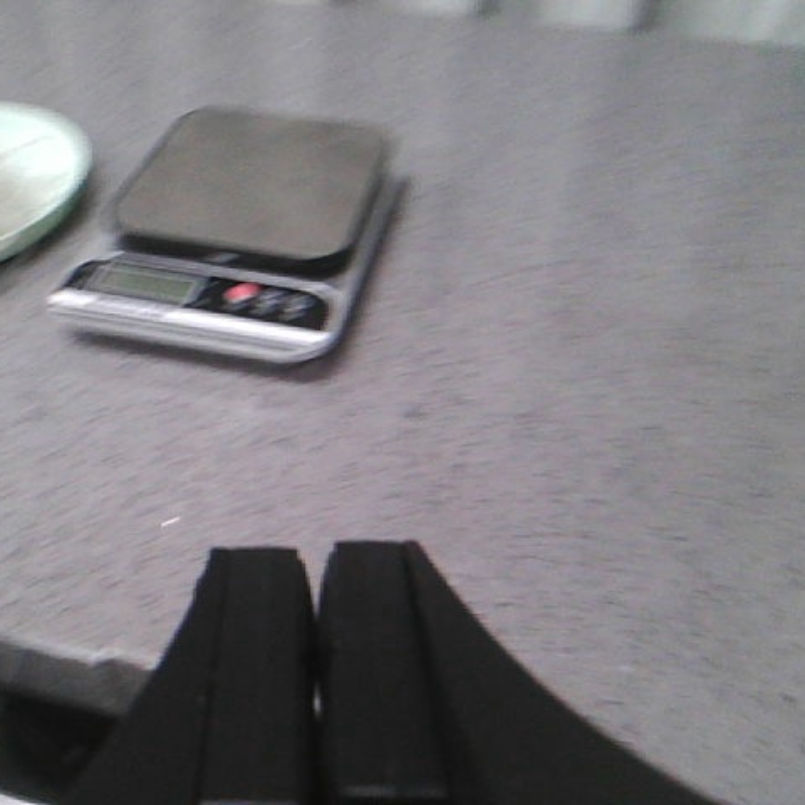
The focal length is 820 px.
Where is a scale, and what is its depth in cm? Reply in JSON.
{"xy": [255, 217], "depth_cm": 44.1}
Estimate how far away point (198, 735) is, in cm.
7.5
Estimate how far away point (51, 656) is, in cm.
30.5
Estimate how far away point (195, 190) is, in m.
0.461
